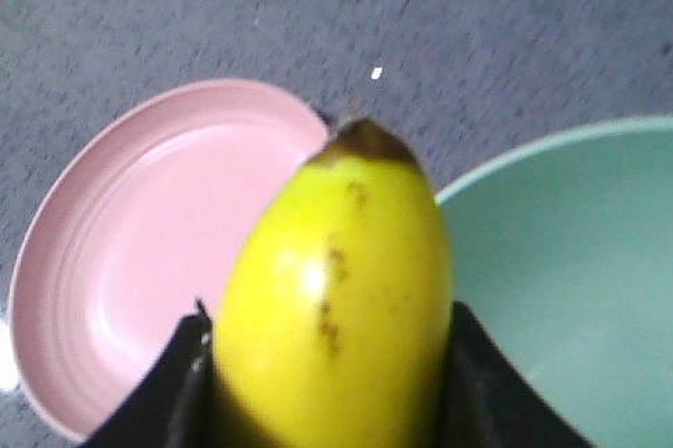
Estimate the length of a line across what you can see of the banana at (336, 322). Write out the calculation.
True size ≈ 3.3 cm
Edges: (218, 315), (449, 329)
Size in the image = √((449 - 218)² + (329 - 315)²) = 231 px
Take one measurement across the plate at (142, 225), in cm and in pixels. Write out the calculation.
True size ≈ 19.8 cm
Edges: (35, 407), (241, 79)
Size in the image = √((241 - 35)² + (407 - 79)²) = 387 px
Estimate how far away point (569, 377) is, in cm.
25.3
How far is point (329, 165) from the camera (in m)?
0.10
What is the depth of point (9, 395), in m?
0.37
